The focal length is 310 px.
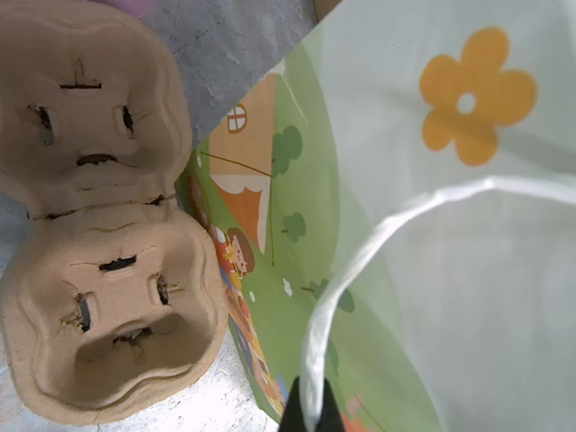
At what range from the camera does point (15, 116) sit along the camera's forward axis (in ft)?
0.579

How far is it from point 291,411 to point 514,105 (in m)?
0.080

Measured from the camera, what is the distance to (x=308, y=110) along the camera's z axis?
0.103 m

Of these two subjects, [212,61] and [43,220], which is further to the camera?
[212,61]

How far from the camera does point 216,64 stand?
29.9 centimetres

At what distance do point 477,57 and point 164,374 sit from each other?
206mm

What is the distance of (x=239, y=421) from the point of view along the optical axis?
274mm

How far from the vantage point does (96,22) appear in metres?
0.185

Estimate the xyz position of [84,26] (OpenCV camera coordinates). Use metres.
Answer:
(-0.115, -0.100, 0.184)

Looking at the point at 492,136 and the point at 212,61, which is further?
the point at 212,61

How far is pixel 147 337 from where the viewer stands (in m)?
0.222

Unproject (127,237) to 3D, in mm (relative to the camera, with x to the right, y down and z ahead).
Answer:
(-97, 12, 198)

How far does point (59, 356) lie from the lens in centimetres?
17.8

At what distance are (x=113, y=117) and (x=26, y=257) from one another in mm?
100

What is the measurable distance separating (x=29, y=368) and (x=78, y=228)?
0.219 feet

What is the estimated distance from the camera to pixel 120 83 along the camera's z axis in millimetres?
222

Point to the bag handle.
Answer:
[370, 252]

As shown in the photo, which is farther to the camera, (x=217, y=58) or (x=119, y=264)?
(x=217, y=58)
